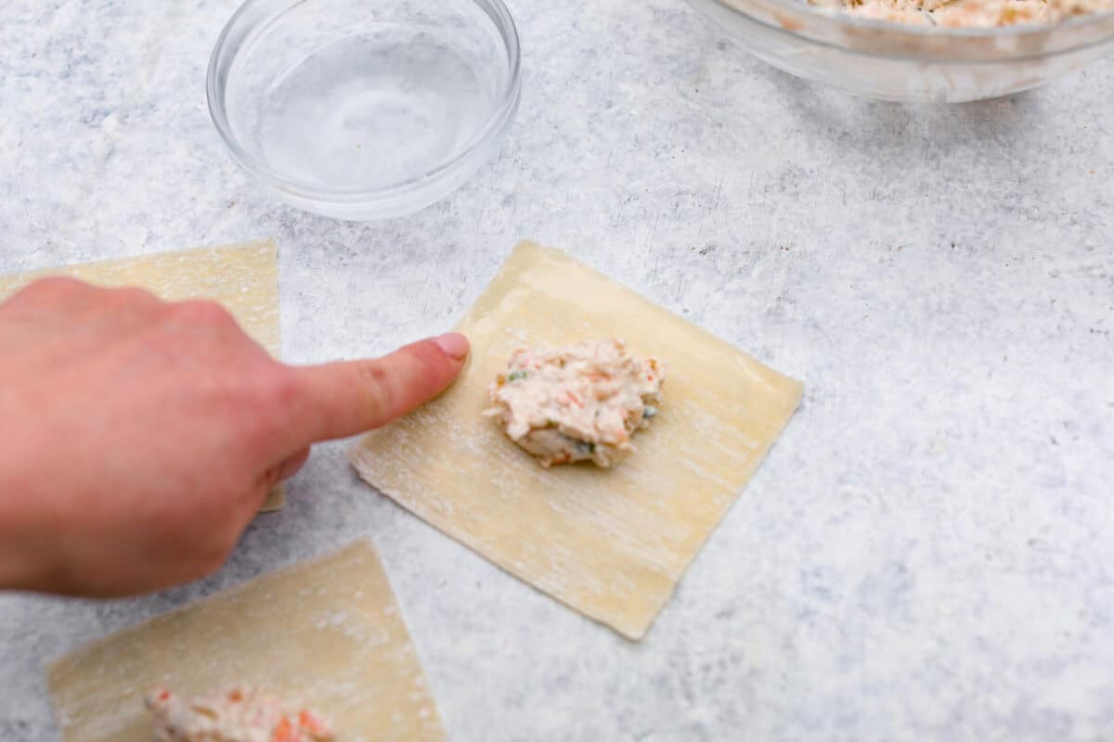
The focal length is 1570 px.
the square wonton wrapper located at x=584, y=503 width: 10 cm
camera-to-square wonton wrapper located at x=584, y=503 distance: 44 cm
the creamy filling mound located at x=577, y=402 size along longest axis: 5 cm
